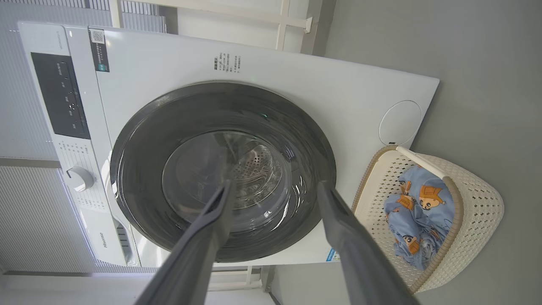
nearest pick (the basket @ 478,203, the control panel @ 61,98) = the basket
the spot at pixel 358,99 vs the door @ 140,148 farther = the spot at pixel 358,99
the spot at pixel 264,280 camera depth = 1931mm
the spot at pixel 320,270 z-depth = 1031mm
line length the spot at pixel 358,99 to the basket @ 478,203 = 276mm
proximity winner the spot at pixel 101,225 vs the spot at pixel 477,13 = the spot at pixel 477,13
depth to the spot at pixel 471,219 = 309mm
